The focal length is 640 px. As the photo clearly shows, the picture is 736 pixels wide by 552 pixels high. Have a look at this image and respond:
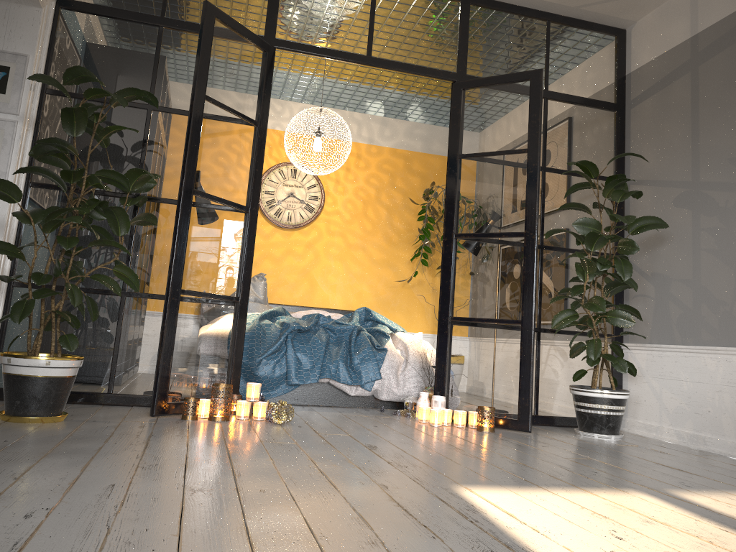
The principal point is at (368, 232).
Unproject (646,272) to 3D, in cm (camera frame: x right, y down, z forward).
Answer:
(192, 28, 438)

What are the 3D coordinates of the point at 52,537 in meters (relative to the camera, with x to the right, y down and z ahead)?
(-0.69, 0.67, 1.40)

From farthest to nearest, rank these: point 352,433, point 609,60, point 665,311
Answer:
point 609,60
point 665,311
point 352,433

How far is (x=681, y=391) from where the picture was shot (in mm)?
3943

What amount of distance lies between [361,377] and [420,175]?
11.0 feet

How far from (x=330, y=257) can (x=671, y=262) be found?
3.56 meters

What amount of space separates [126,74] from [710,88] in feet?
12.0

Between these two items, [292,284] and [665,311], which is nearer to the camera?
[665,311]

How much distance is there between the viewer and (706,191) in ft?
12.9

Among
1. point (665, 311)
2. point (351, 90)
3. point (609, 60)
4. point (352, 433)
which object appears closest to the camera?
point (352, 433)

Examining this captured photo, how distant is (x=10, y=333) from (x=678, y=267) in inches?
159

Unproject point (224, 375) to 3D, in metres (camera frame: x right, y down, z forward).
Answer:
(-0.84, 0.84, 3.72)

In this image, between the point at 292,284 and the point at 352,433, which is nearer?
the point at 352,433

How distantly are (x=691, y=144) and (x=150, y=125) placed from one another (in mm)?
3431

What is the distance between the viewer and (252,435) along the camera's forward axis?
2.98m

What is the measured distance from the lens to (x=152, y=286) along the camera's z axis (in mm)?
3772

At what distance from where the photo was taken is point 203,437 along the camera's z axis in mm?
2819

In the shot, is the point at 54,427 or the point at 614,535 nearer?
the point at 614,535

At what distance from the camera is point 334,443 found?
2917mm

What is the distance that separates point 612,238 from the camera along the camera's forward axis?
3.98 meters

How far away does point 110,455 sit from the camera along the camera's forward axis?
230cm

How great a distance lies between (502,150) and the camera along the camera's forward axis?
13.8 ft

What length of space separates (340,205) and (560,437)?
377cm
